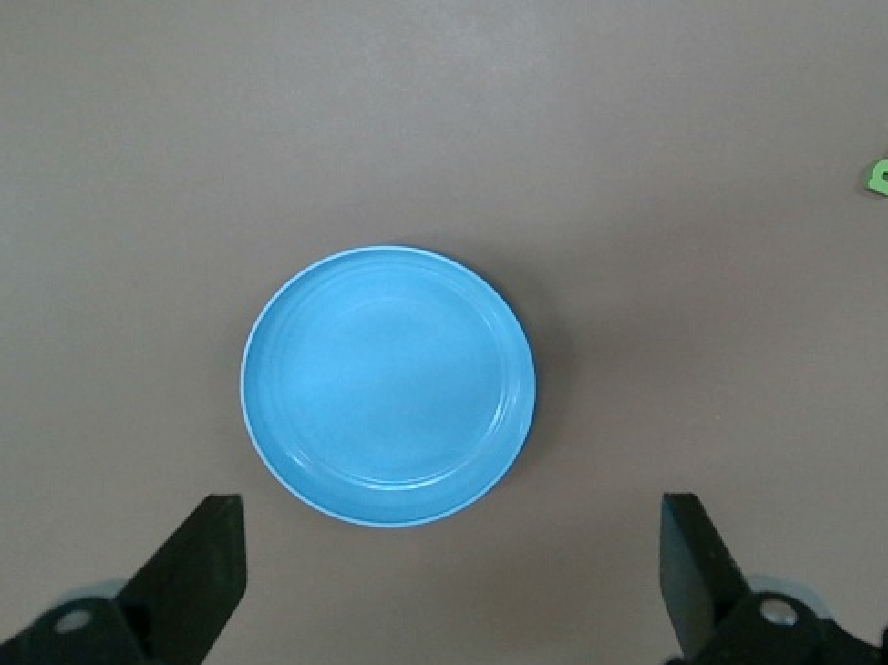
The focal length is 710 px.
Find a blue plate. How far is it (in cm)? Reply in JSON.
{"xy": [391, 370], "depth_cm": 49.1}
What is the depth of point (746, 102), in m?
0.483
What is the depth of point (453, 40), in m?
0.471
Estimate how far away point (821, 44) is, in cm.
48.0
